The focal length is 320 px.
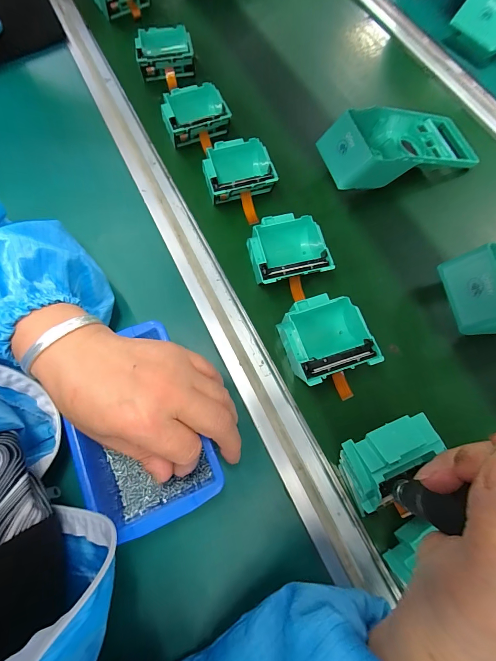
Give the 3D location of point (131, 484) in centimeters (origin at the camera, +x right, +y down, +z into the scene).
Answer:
(-9.7, 12.9, 26.5)

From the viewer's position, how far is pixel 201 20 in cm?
51.8

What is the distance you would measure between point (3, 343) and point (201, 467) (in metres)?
0.178

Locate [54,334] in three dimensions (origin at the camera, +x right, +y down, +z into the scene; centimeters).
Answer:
(-13.9, 0.3, 22.8)

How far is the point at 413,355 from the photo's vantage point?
12.76 inches

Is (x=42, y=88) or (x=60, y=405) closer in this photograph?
(x=60, y=405)

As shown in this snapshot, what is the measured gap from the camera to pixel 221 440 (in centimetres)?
22.7

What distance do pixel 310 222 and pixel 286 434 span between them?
21.4 centimetres

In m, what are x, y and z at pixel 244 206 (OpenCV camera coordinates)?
(-0.004, -0.143, 0.368)

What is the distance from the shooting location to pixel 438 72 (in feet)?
1.505

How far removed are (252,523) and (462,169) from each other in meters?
0.473

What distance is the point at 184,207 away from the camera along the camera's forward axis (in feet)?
1.236

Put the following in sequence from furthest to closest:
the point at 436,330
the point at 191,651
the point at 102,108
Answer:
the point at 102,108
the point at 436,330
the point at 191,651

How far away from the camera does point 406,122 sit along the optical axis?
0.394 m

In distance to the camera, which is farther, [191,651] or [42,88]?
[42,88]

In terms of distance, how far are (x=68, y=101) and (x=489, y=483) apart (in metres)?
0.612

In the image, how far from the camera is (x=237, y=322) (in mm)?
327

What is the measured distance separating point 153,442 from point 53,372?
0.275ft

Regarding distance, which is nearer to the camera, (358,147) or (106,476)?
(106,476)

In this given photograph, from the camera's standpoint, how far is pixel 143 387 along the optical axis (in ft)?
0.681

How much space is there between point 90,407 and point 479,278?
1.135 feet

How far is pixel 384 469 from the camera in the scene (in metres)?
0.232

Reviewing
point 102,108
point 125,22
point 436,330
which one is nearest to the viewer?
point 436,330
